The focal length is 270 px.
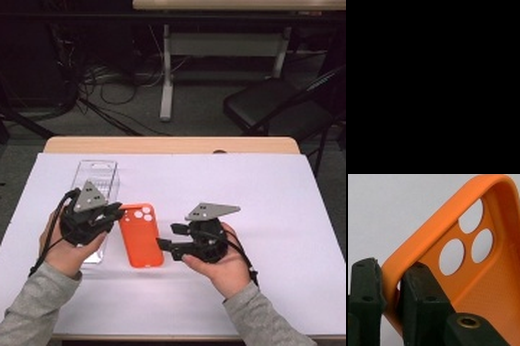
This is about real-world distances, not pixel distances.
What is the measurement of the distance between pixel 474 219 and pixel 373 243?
0.402ft

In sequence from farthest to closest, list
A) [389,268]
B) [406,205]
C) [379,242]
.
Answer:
[406,205]
[379,242]
[389,268]

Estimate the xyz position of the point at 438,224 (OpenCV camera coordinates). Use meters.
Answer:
(0.002, -0.016, 0.125)

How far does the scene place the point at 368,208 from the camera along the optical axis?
0.343 metres

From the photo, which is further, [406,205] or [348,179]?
[348,179]

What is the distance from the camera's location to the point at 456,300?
163mm

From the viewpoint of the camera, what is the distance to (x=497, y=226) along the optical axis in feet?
0.571

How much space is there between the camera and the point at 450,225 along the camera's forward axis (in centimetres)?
12.7

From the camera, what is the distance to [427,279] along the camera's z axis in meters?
0.099

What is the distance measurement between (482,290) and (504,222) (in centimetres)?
4.2

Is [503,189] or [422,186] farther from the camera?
[422,186]

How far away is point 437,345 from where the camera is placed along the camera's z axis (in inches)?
3.32

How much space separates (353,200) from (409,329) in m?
0.296

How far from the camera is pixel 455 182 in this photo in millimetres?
383

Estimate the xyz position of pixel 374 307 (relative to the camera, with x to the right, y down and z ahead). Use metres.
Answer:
(-0.018, 0.014, 0.080)

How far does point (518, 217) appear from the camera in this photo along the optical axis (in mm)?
161

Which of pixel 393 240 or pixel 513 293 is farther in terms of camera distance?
pixel 393 240

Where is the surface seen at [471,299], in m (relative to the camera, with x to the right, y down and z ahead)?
(0.022, 0.024, 0.171)

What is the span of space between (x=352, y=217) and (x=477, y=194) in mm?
231

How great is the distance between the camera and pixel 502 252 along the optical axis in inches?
7.05

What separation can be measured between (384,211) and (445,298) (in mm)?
272

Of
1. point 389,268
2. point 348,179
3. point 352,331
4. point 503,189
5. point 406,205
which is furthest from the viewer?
point 348,179
